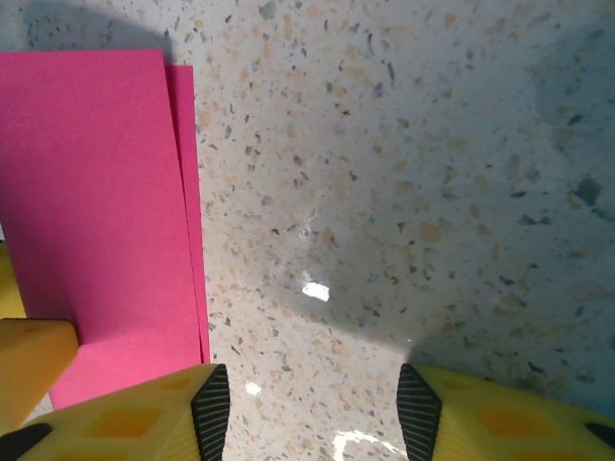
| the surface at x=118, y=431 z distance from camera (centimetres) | 6.8 |
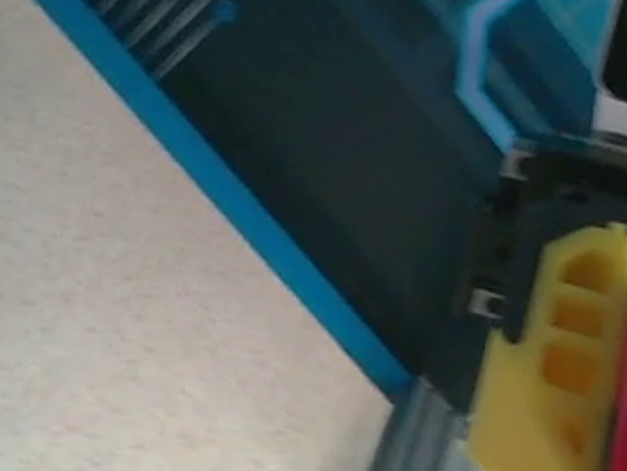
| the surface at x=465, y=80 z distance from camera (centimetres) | 71.4 |
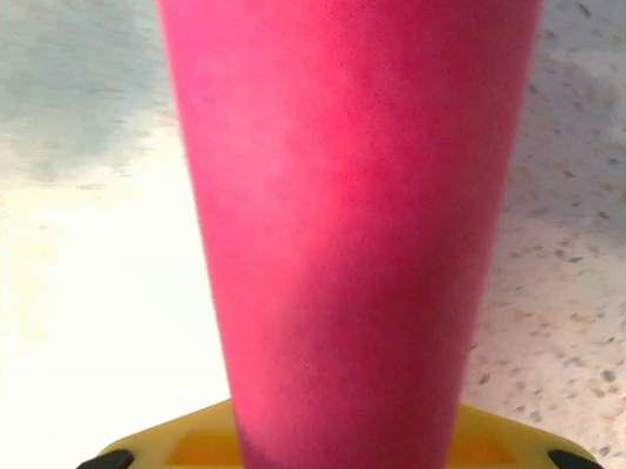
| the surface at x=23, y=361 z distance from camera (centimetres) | 32.2 |
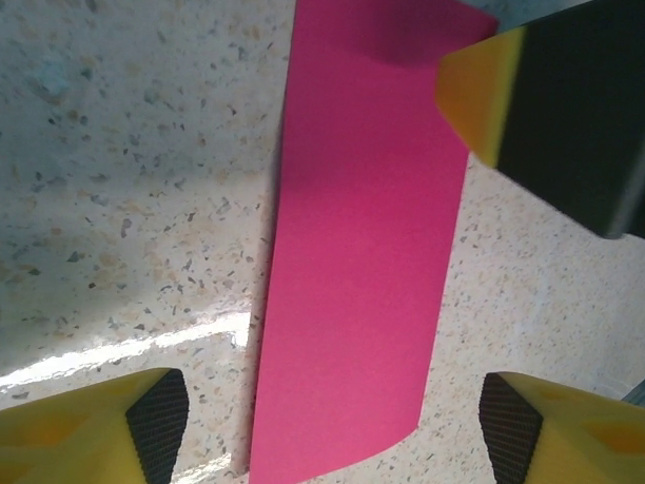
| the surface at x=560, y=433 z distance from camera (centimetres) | 6.2 |
